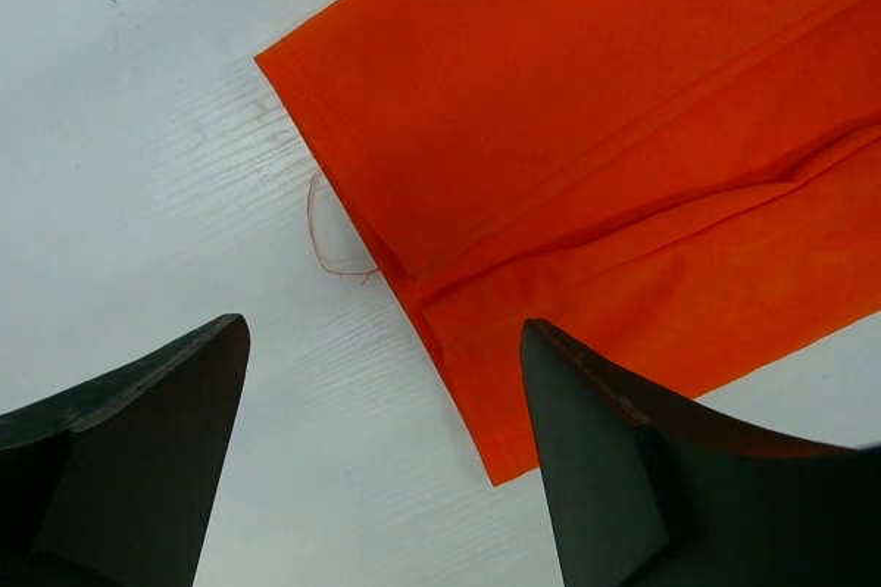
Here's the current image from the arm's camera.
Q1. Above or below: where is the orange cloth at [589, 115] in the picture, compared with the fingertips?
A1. Above.

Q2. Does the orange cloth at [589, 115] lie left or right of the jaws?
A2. Right.

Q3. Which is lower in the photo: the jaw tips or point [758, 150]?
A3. The jaw tips.

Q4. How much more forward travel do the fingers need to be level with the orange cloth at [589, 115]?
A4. About 5.0 inches.

